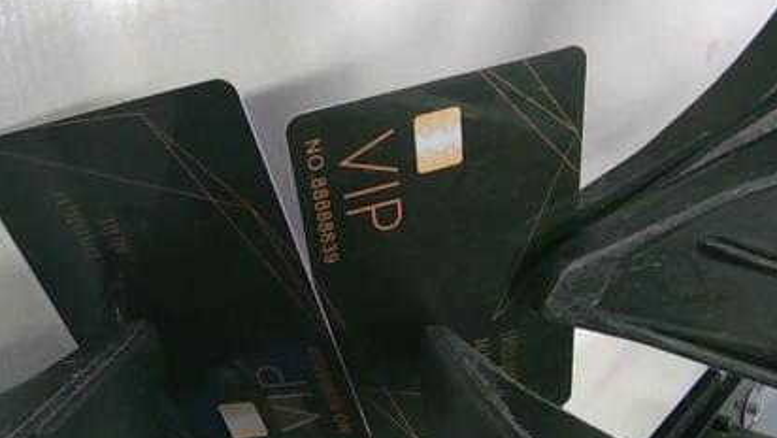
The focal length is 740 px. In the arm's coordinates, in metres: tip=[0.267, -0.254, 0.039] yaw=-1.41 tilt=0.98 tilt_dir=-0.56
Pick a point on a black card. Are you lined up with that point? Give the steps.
Black card: at (142, 214)
Where the gripper would land if it went straight down: (277, 327)
Gap right in the image ≈ -0.023 m
Gap up in the image ≈ 0.025 m
Image right, in the arm's axes = (cos(yaw), sin(yaw)) = (cos(-1.41), sin(-1.41)) = (0.160, -0.987)
Image up, in the arm's axes = (-sin(yaw), cos(yaw)) = (0.987, 0.160)
Move = gap right × image right + gap up × image up = -0.023 × (0.160, -0.987) + 0.025 × (0.987, 0.160) = (0.021, 0.027) m
Goal = tip + move = (0.267, -0.254) + (0.021, 0.027) = (0.288, -0.227) m
Length of the move = √(0.021² + 0.027²) = 0.034 m
Lined up (within 0.02 m)? 0.034 ≥ 0.02, so no
